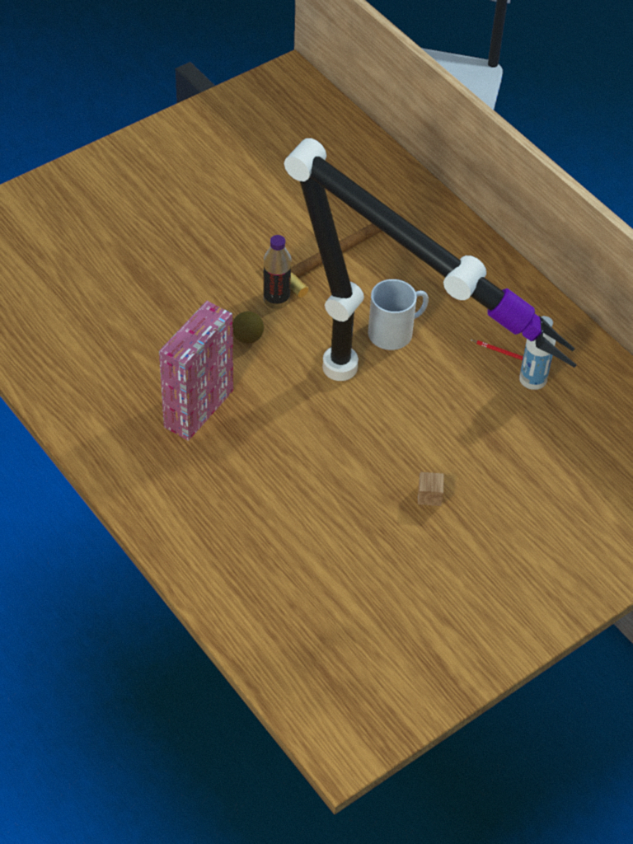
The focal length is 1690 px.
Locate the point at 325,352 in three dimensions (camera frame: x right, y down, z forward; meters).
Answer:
(0.017, -0.137, 3.322)

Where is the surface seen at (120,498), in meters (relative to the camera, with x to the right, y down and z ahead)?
(-0.363, 0.141, 3.128)

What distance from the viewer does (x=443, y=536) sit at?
309.8cm

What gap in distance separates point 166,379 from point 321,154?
0.51 m

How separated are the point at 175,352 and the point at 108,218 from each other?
63.0 cm

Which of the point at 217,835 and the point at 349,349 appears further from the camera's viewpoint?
the point at 217,835

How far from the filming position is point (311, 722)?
285.5 centimetres

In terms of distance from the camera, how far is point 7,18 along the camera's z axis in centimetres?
527.1

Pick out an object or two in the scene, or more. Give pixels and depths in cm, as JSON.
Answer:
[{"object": "block", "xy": [430, 489], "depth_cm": 310.9}, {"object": "mug", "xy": [393, 313], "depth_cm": 328.7}]

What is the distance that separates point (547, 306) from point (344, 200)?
693mm

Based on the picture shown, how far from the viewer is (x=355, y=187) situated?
2923mm

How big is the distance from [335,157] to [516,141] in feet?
1.61

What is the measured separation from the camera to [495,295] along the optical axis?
9.423 feet

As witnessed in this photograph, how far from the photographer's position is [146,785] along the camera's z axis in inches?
145.06

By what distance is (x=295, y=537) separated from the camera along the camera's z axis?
308.6cm

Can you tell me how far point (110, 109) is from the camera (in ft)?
16.50

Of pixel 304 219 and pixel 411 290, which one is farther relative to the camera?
pixel 304 219
